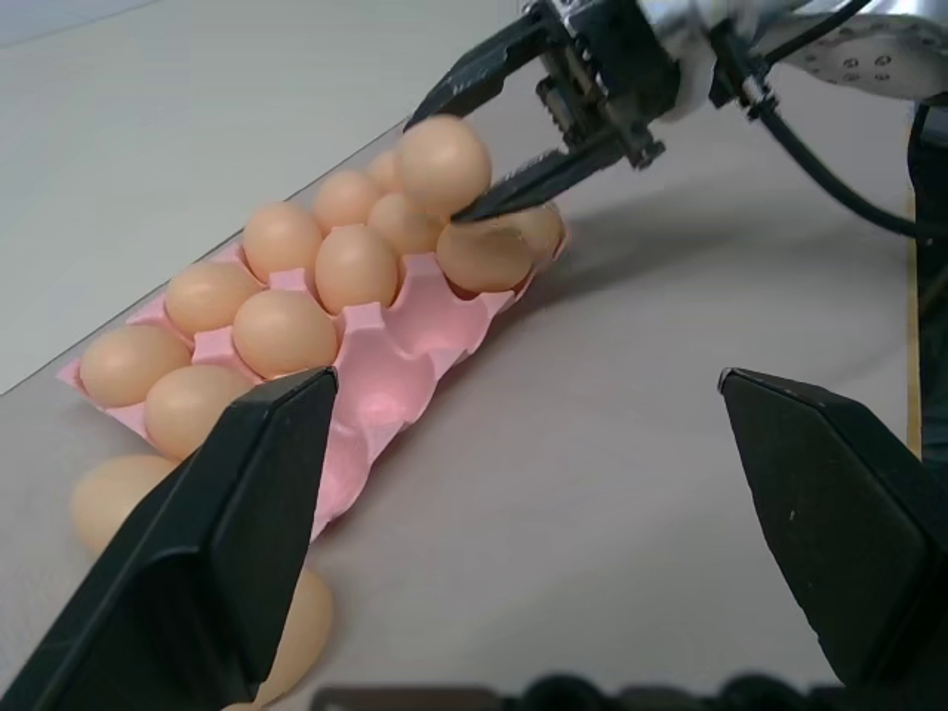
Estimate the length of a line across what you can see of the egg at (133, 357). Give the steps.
Physical size ≈ 3.9 cm
Edges: (88, 394), (167, 330)
Size in the image = √((167 − 88)² + (394 − 330)²) = 102 px
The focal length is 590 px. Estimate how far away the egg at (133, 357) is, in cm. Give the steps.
Distance = focal length × physical size / size in the image = 590 × 3.9 / 102 = 22.6 cm
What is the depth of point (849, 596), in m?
0.070
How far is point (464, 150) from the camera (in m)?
0.229
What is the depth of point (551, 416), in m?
0.271
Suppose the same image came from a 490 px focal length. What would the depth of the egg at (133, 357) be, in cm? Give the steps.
Distance = focal length × physical size / size in the image = 490 × 3.9 / 102 = 18.7 cm
